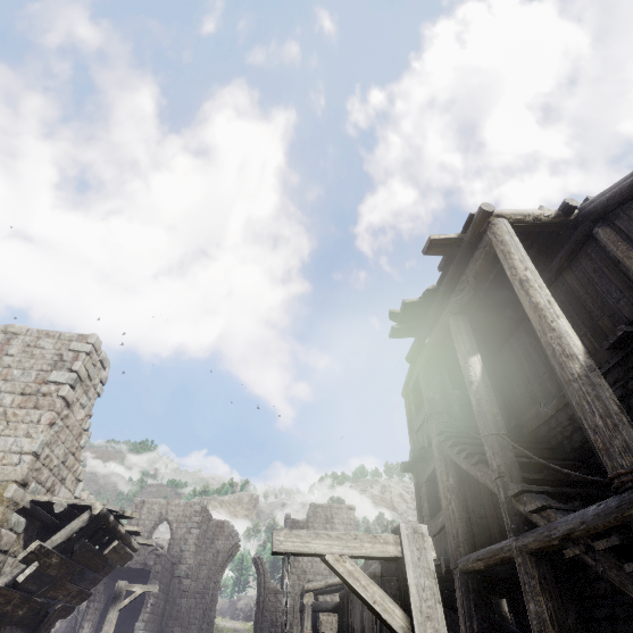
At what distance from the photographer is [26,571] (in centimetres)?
753

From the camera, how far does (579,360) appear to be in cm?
483

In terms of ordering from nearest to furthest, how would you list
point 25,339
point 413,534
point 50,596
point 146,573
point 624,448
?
1. point 413,534
2. point 624,448
3. point 50,596
4. point 25,339
5. point 146,573

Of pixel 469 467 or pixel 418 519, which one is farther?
pixel 418 519

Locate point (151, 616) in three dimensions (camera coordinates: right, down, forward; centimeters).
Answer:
(-1064, 1939, 2256)

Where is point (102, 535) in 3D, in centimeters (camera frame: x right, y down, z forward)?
(-629, 646, 1032)

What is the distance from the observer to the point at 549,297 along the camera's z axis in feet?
18.9

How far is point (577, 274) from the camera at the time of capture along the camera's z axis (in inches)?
311

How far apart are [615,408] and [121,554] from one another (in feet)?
46.3

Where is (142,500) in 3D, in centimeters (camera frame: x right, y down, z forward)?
(-1484, 1575, 3011)

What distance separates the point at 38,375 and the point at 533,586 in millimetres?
12911

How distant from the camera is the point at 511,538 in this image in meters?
5.51

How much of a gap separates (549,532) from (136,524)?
109ft

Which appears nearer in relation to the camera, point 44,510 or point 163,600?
point 44,510

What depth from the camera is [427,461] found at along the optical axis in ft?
32.4

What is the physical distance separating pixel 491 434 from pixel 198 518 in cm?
3029

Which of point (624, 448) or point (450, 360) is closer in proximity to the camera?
point (624, 448)

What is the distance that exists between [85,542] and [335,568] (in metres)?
9.67

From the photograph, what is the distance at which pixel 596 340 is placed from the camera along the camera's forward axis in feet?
23.8

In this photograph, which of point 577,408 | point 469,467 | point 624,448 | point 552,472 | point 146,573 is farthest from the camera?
point 146,573

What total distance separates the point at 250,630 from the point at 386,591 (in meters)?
44.7

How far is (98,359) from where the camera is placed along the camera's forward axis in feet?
40.3

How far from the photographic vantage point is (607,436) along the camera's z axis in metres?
4.14
